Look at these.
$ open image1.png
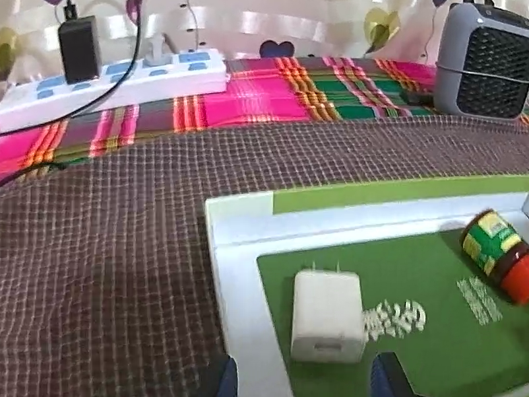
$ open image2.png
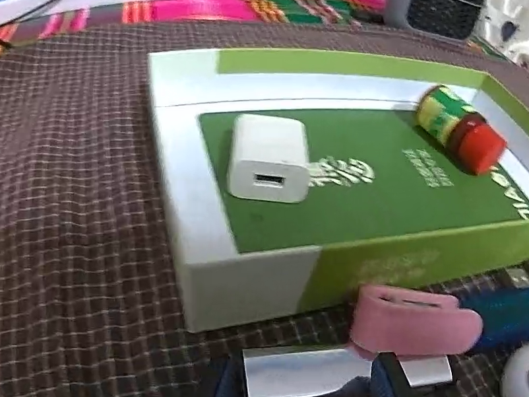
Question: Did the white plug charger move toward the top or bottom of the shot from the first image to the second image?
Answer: Top

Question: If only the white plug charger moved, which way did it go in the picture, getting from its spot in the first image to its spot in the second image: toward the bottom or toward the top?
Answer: Toward the top

